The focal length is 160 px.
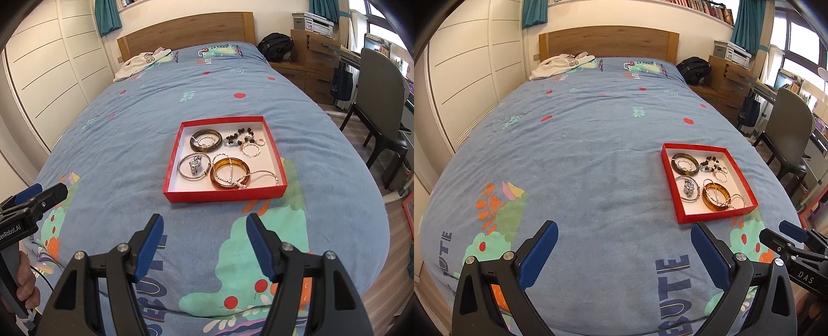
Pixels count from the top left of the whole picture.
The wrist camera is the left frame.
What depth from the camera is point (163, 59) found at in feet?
3.725

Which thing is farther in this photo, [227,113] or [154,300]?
[227,113]

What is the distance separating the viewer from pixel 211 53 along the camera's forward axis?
106.1 centimetres

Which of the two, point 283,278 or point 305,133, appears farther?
point 305,133

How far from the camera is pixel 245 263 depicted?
0.649 ft

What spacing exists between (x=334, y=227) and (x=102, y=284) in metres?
0.415

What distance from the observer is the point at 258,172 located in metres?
0.281

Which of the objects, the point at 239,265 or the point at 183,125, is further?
the point at 183,125

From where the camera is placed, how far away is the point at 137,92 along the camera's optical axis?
0.721m

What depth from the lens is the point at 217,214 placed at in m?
0.253

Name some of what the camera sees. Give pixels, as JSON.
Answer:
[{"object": "amber bangle", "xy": [230, 172]}, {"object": "black backpack", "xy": [277, 45]}, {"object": "bead bracelet", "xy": [239, 136]}, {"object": "silver bangle", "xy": [193, 166]}, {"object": "chair", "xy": [383, 113]}, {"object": "dark bangle", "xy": [206, 140]}]

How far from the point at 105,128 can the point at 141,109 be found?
0.555 ft

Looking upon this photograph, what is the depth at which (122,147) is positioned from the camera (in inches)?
16.36

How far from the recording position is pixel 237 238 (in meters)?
0.222

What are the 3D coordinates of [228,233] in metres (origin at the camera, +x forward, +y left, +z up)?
(0.230, -0.038, -0.092)

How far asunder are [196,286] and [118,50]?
2.344m

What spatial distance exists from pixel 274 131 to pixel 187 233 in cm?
30.4

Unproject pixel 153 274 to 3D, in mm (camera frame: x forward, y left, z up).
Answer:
(208, 81, -161)
